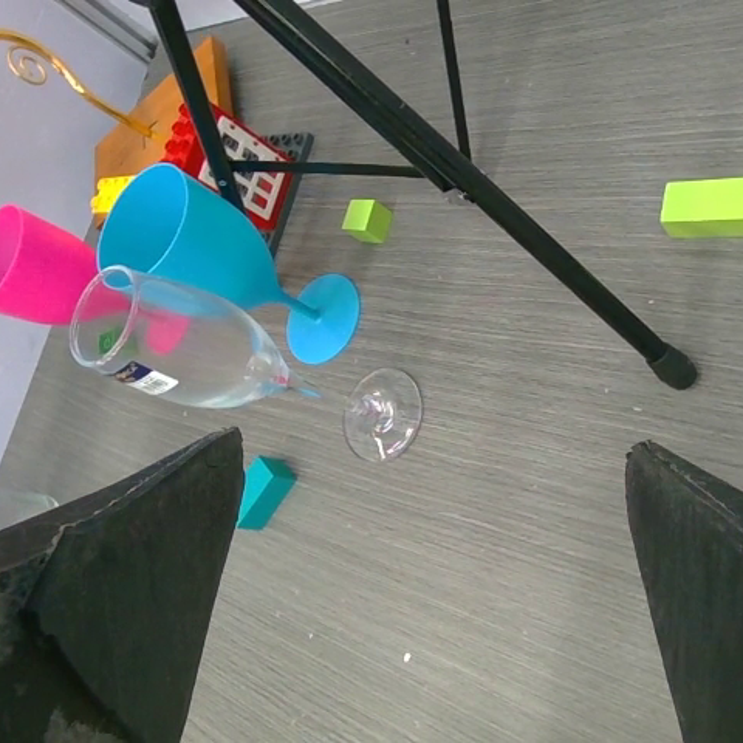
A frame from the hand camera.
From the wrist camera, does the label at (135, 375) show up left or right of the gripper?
left
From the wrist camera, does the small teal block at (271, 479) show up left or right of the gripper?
left
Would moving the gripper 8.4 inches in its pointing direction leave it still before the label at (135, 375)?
Nope.
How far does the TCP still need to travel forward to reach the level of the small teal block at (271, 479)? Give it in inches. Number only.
6.6
